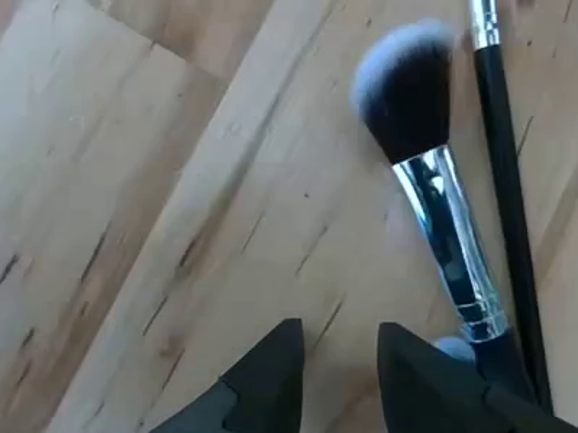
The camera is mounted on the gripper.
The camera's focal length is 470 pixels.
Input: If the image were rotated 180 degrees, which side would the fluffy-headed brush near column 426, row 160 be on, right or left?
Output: left
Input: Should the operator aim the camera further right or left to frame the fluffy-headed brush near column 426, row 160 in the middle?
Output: right
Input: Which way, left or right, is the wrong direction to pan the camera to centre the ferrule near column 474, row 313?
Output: left
